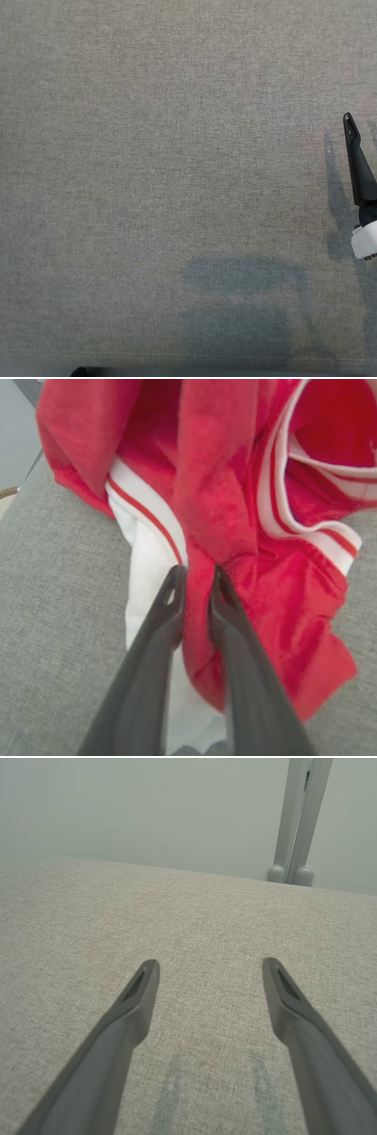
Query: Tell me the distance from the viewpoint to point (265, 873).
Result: Close to 58 centimeters.
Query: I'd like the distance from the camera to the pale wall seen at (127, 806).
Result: Roughly 58 centimeters.
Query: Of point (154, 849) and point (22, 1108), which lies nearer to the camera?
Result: Point (22, 1108) is closest.
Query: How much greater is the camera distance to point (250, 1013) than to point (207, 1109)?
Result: Roughly 4 centimeters farther from the camera.
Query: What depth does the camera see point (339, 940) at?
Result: Roughly 21 centimeters from the viewpoint.
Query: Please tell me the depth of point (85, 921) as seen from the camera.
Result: I'd say 25 centimeters.
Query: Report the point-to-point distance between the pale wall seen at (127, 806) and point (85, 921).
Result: My estimate is 44 centimeters.
